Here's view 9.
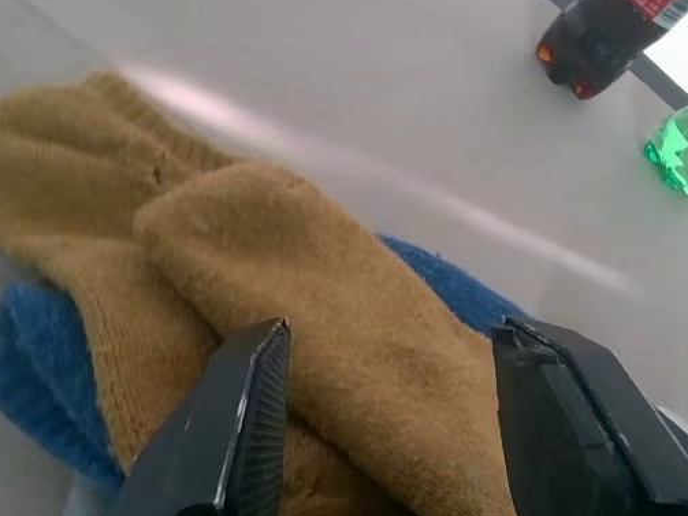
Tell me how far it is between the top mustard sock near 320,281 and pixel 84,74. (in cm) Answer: 13.2
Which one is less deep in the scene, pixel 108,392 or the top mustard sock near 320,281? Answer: pixel 108,392
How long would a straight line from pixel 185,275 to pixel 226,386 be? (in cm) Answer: 4.1
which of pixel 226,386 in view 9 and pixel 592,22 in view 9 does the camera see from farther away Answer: pixel 592,22 in view 9
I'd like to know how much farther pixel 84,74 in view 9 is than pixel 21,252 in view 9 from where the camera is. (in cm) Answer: 7.4
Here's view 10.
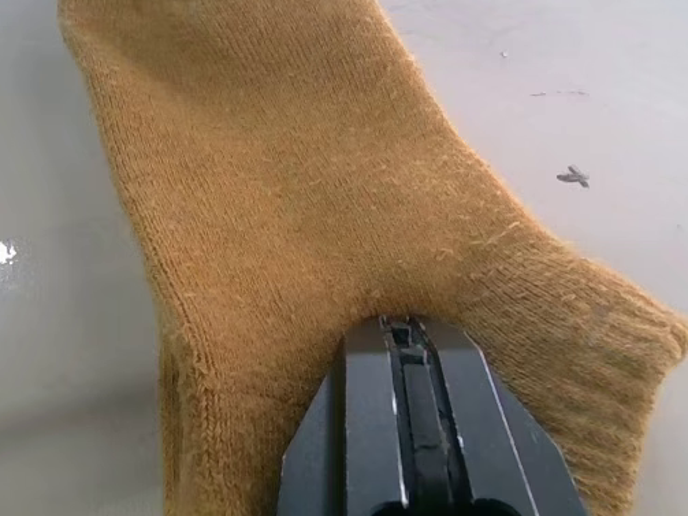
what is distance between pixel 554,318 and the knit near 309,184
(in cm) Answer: 5.3
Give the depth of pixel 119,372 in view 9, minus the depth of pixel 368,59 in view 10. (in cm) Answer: -3.3
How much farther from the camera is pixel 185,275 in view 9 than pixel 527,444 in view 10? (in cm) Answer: 4.5
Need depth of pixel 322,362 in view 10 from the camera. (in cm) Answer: 9.1
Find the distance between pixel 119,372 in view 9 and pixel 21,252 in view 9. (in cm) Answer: 4.9
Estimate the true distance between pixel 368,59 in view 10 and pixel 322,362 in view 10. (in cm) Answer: 7.1
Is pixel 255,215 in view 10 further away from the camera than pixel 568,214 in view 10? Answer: No.
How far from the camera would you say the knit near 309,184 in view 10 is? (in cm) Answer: 11.0
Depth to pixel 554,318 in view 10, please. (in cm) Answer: 9.1
